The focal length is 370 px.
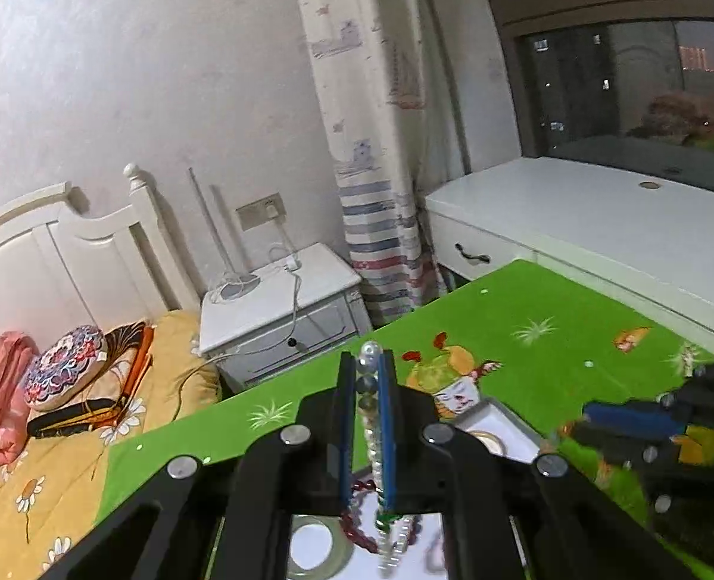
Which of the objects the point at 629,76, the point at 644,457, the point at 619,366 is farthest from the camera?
the point at 629,76

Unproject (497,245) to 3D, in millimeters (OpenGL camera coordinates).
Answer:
(288, 91, -713)

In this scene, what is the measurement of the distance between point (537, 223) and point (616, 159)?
441mm

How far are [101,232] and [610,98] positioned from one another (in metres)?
1.63

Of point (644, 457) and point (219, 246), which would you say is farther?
point (219, 246)

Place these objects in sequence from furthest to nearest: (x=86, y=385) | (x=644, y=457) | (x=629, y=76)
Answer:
(x=86, y=385), (x=629, y=76), (x=644, y=457)

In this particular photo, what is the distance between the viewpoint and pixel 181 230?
1.23 meters

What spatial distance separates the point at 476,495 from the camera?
58mm

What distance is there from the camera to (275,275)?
4.186 ft

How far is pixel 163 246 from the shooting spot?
1177 mm

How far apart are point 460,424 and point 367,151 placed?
2.838ft

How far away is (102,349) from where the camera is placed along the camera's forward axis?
36.40 inches

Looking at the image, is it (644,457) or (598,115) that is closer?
(644,457)

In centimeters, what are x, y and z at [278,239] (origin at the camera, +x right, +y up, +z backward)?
(-30.0, 19.2, -137.2)

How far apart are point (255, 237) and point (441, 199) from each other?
76.1 centimetres

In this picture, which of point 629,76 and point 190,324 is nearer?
point 629,76

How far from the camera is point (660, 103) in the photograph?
53.8 centimetres

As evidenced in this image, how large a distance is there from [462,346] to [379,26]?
2.218 ft

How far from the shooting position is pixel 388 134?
80.6 centimetres

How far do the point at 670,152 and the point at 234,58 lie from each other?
1.36m

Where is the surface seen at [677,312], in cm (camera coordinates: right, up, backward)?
(42.2, -3.6, -34.8)

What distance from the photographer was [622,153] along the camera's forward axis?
71.9cm

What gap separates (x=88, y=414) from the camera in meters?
0.77
